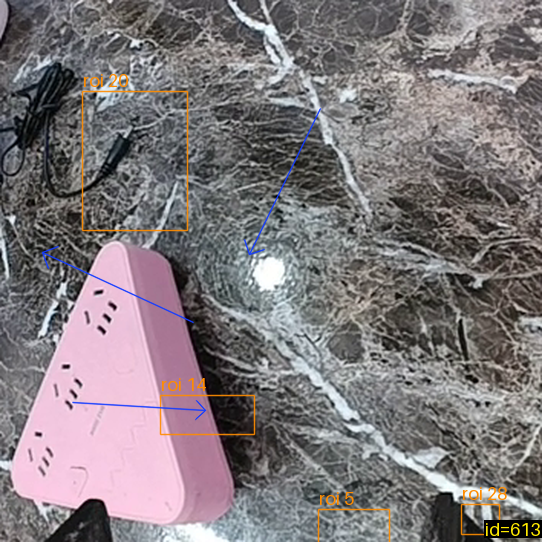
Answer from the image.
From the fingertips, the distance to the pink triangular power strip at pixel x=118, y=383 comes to 13.9cm.
